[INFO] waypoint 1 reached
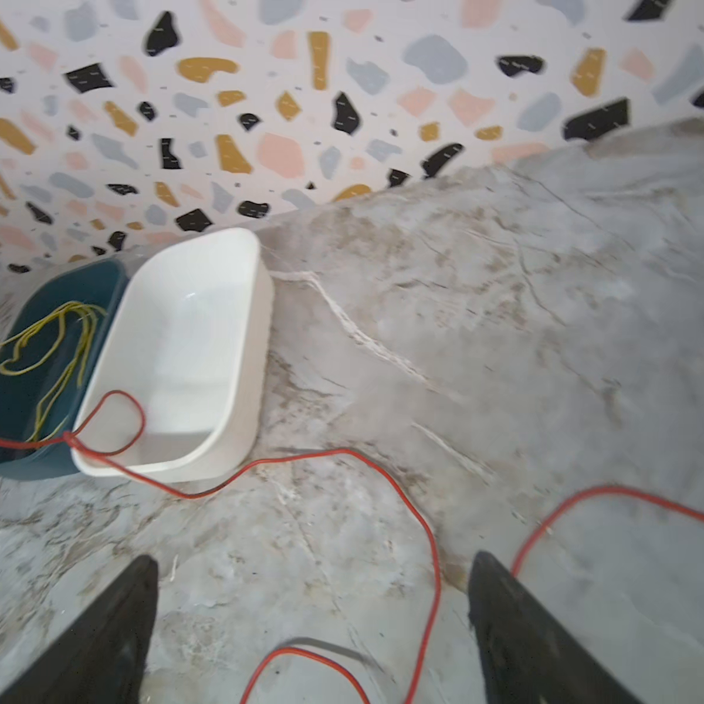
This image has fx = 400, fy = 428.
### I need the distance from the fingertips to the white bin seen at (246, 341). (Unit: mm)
252 millimeters

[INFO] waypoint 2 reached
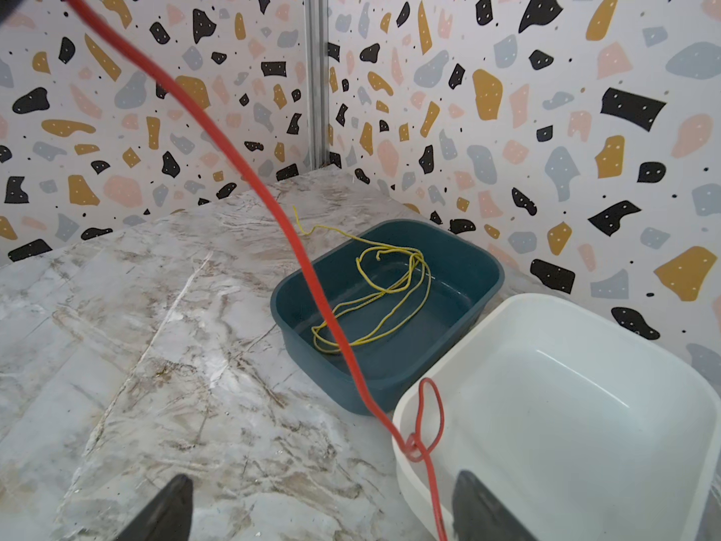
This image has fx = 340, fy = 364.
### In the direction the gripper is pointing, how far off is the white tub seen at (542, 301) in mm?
233 millimeters

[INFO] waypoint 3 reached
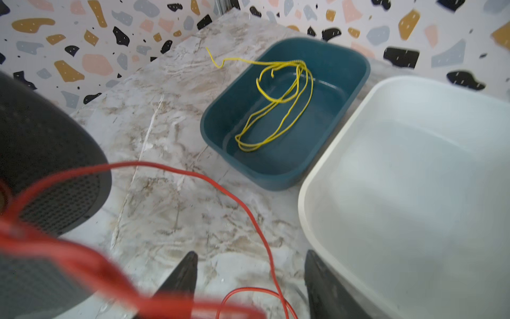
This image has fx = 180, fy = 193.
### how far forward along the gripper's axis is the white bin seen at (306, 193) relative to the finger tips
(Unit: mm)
85 millimeters

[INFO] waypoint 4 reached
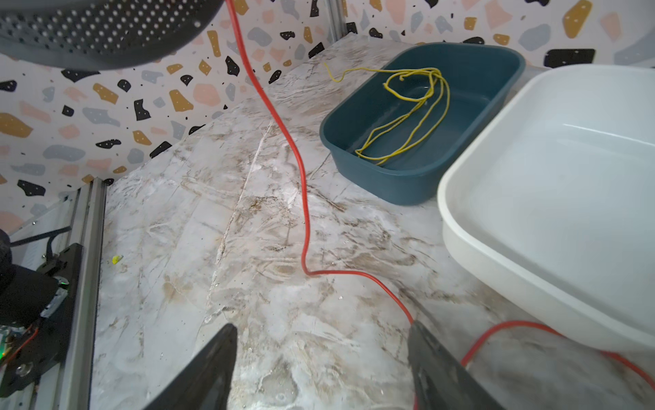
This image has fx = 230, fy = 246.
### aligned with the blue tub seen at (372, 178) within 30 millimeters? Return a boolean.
false

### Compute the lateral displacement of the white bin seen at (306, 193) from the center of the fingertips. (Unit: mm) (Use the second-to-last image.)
right by 58 millimeters

